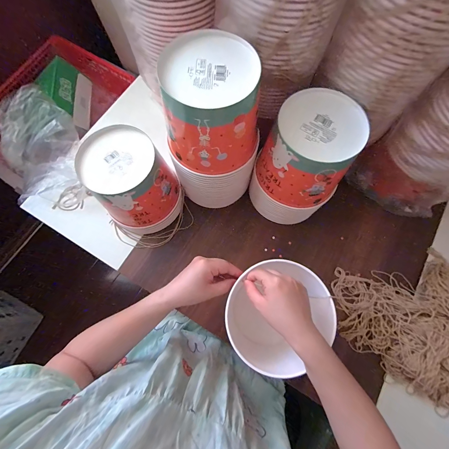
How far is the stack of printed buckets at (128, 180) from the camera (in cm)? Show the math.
Endpoints: (95, 131), (164, 227)
Actual size ≈ 23.3 cm
Size in the image = √((164 - 95)² + (227 - 131)²) = 118 px
Focal length ≈ 230 px
Distance from the camera = focal length · actual size / size in the image = 230 · 23.3 / 118 = 45.4 cm
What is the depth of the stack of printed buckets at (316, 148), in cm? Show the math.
Endpoints: (344, 94), (264, 217)
Actual size ≈ 27.7 cm
Size in the image = √((344 - 264)² + (217 - 94)²) = 147 px
Distance from the camera = focal length · actual size / size in the image = 230 · 27.7 / 147 = 43.3 cm
